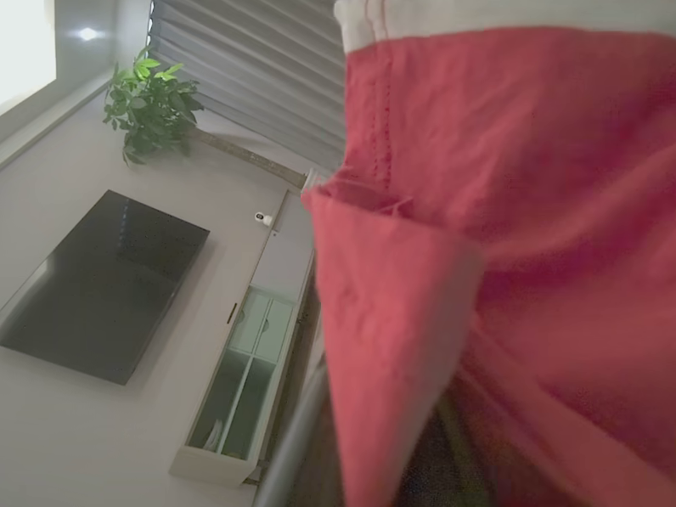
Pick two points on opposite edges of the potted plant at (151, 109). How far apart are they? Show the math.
Physical span ≈ 76.3 cm
Endpoints: (136, 163), (164, 68)
Span in the image = √((164 − 136)² + (163 − 68)²) = 99 px
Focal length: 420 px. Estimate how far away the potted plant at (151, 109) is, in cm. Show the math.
Depth = focal length × physical span / span in the image = 420 × 76.3 / 99 = 323.7 cm
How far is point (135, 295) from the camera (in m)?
2.463
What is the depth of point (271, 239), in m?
2.886
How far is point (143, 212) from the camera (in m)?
2.840
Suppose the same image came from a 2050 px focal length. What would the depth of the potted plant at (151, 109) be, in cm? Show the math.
Depth = focal length × physical span / span in the image = 2050 × 76.3 / 99 = 1579.9 cm
